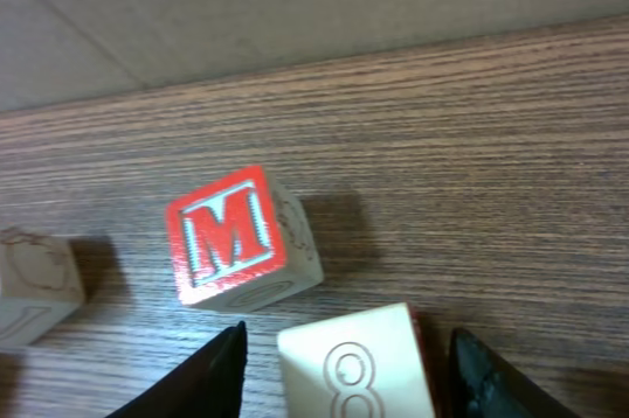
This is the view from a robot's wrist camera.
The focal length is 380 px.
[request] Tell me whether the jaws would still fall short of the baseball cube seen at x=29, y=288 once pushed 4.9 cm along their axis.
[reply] no
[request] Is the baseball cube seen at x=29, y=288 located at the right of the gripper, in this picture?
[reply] no
